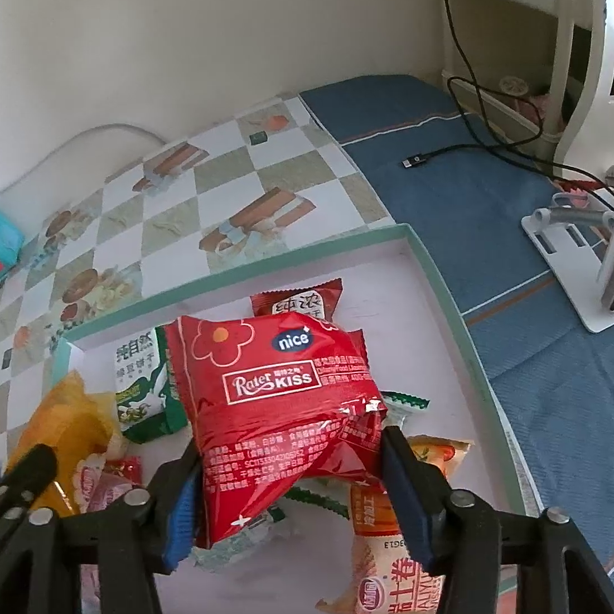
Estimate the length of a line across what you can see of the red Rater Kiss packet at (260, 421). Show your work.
Physical size ≈ 5.9 cm
Edges: (192, 432), (383, 403)
Size in pixels = √((383 − 192)² + (432 − 403)²) = 193 px
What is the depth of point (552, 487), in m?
0.150
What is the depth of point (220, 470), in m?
0.088
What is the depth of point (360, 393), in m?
0.103
